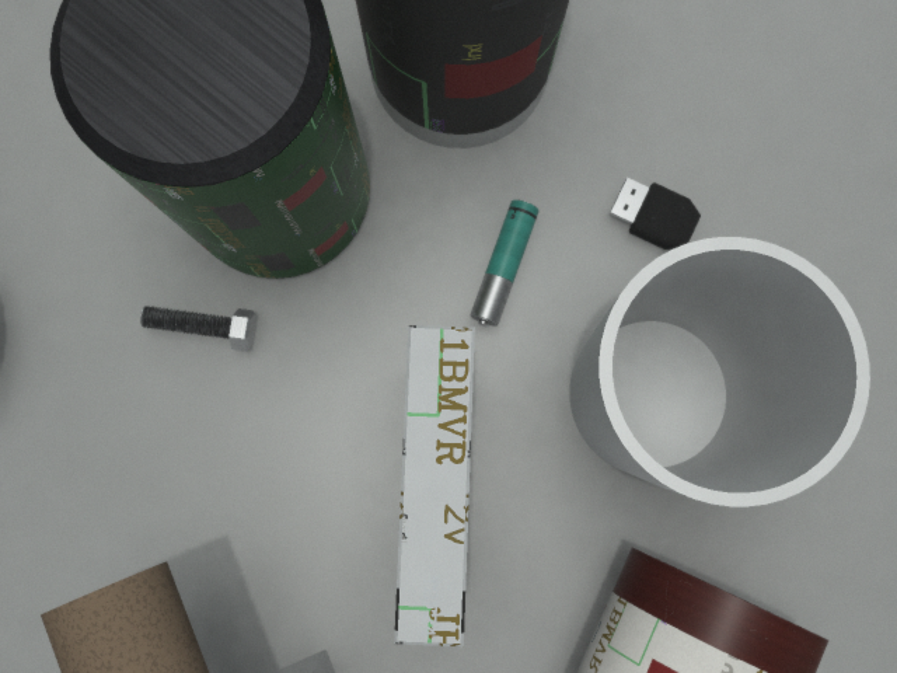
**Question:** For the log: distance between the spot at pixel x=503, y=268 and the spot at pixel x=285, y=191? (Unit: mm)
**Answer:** 103 mm

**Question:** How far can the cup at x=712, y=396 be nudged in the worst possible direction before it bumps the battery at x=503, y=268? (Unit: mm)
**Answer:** 30 mm

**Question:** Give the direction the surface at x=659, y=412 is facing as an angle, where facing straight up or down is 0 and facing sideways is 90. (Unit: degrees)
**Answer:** 0 deg

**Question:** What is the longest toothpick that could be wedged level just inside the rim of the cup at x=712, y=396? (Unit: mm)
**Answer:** 61 mm

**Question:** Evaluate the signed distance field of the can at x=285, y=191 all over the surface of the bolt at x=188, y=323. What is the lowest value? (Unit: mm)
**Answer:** 12 mm

